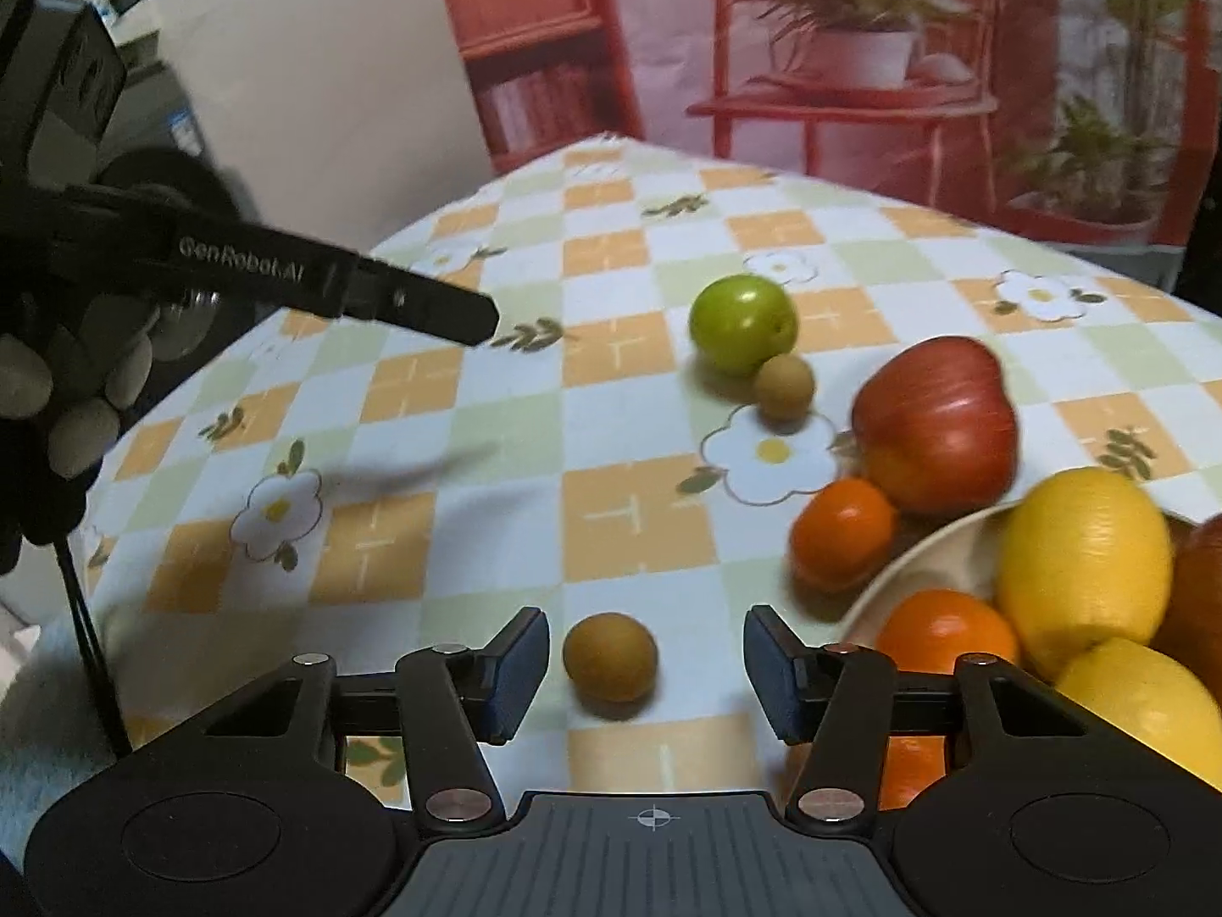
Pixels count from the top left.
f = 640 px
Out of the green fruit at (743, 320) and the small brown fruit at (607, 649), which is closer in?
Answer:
Should be the small brown fruit.
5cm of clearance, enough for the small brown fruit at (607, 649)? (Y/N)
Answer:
Y
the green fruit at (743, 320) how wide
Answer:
Maybe 4.4cm.
